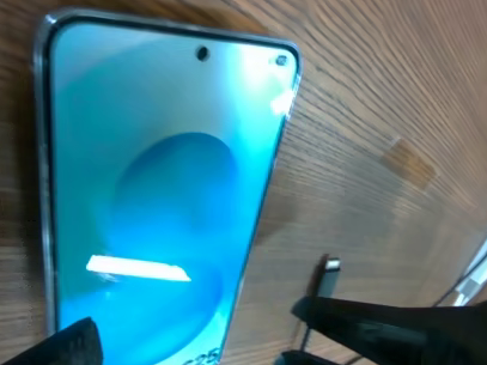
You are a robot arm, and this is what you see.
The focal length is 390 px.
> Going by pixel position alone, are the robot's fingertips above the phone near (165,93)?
No.
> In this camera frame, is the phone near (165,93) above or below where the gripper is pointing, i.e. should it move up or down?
Looks like up.
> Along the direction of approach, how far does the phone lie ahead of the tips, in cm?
Looks like 2.4 centimetres.
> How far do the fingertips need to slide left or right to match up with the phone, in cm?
Estimate: 2.4 centimetres left.
